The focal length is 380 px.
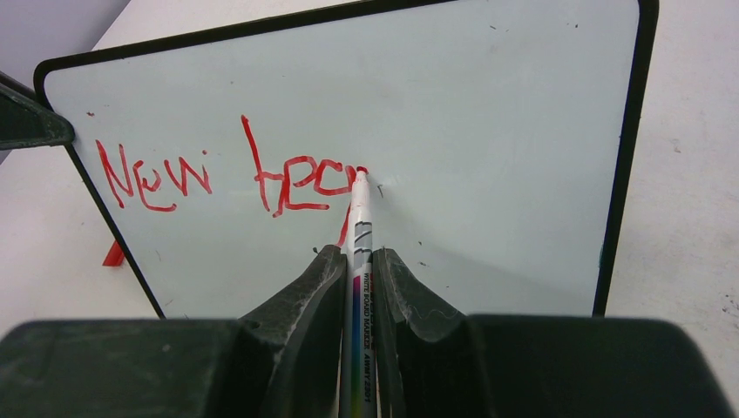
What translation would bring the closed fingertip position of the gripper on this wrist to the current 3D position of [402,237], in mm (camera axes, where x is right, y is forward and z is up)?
(22, 53, 3)

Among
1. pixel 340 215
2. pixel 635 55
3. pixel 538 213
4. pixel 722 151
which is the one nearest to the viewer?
pixel 635 55

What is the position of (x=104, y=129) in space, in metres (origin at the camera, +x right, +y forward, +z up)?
(-0.149, 0.212, 0.045)

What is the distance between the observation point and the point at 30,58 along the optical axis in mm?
484

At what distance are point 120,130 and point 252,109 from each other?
8.5cm

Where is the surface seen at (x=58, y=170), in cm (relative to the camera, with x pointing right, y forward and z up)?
(-37.5, 45.5, 4.7)

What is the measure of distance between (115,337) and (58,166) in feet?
1.84

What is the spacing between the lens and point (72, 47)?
0.52 m

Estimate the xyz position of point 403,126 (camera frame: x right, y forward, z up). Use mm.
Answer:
(17, 172, 37)

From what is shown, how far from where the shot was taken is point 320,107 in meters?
0.18

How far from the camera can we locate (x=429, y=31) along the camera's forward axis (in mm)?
151

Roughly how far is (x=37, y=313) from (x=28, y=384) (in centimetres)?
48.1

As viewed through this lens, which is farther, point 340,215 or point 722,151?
point 722,151

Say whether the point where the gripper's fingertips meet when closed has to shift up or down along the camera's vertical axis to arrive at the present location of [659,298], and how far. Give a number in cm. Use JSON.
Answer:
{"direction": "down", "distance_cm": 4.0}

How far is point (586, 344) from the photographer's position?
0.101ft

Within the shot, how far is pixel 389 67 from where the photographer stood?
0.16 meters

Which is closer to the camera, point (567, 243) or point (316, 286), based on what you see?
point (316, 286)

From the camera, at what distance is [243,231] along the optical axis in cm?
22.3

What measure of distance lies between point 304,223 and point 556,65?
14.2 cm

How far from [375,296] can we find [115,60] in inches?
7.00

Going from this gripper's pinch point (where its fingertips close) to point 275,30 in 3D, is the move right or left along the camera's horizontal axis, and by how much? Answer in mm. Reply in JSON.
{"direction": "left", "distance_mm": 36}

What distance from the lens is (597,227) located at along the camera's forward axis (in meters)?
0.18

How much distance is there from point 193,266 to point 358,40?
179 mm

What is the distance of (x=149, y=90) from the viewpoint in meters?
0.19

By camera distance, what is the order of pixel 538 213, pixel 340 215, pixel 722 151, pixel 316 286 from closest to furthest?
pixel 316 286 → pixel 538 213 → pixel 340 215 → pixel 722 151

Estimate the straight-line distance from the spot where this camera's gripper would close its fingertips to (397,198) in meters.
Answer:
0.05
